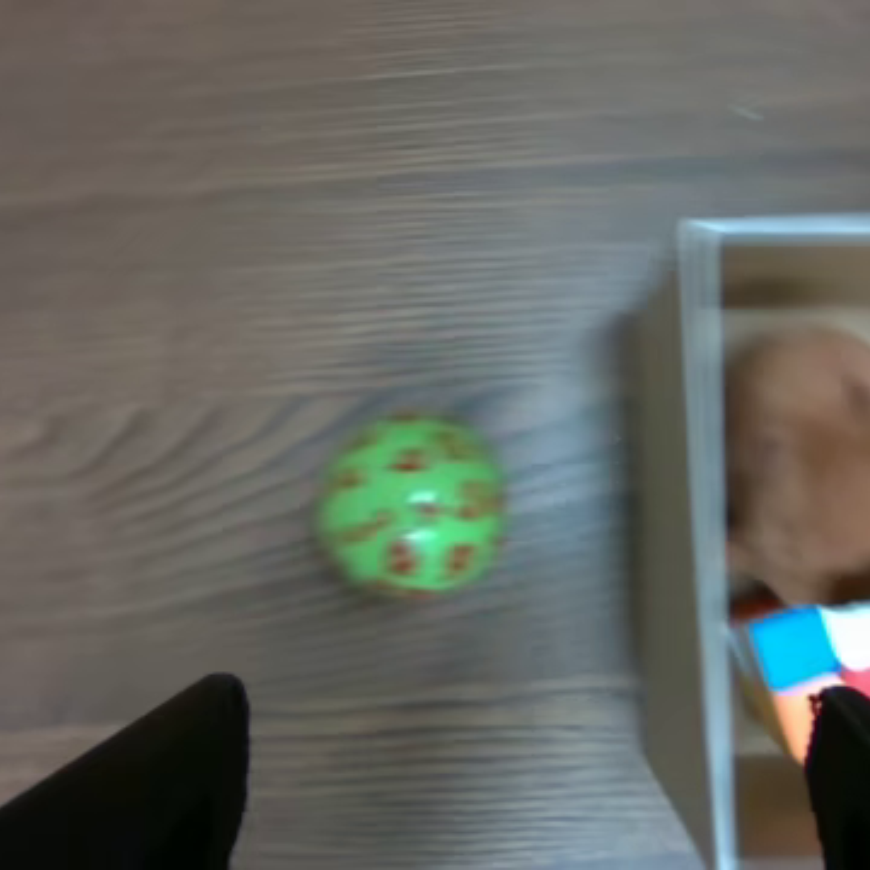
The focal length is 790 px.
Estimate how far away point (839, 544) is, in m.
0.216
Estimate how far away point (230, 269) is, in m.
0.320
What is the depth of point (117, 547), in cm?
31.0
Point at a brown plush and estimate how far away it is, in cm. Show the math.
Location: (839, 482)
Edge pixels: (838, 331), (846, 599)
Apparent span = sqrt((846 - 838)^2 + (599 - 331)^2) = 268 px
Actual span: about 7.9 cm
Depth = focal length * actual span / apparent span = 790 * 7.9 / 268 = 23.3 cm
